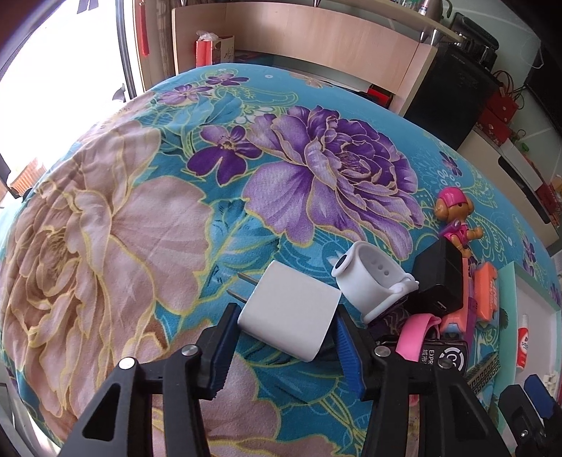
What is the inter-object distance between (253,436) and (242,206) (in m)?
0.154

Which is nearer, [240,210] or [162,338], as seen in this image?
[162,338]

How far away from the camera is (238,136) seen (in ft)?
0.654

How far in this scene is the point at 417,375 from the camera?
0.186 ft

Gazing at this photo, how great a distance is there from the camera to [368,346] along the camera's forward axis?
74mm

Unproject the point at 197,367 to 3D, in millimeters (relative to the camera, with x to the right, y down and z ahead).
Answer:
(-31, 50, 65)

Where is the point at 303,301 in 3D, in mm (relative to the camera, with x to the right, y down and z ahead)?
(11, 35, 102)

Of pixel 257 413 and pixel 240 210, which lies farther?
pixel 240 210

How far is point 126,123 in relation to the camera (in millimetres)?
188

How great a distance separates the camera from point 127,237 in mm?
132

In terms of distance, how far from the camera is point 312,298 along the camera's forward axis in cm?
10.3

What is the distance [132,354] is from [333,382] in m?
0.123

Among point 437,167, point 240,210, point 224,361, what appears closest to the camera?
point 224,361

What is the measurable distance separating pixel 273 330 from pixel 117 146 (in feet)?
0.736

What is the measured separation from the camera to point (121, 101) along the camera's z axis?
3.591 ft

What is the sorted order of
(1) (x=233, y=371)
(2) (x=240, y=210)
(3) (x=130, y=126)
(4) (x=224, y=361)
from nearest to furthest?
(4) (x=224, y=361), (1) (x=233, y=371), (2) (x=240, y=210), (3) (x=130, y=126)

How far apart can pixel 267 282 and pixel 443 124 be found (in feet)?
4.234

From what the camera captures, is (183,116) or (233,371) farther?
(183,116)

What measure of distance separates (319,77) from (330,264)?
1.594 m

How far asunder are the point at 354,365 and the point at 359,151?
215 mm

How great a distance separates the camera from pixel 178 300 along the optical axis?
0.119 meters

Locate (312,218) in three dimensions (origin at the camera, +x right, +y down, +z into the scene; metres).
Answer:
(0.024, -0.007, 0.164)

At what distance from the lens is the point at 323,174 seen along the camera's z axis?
0.190 meters
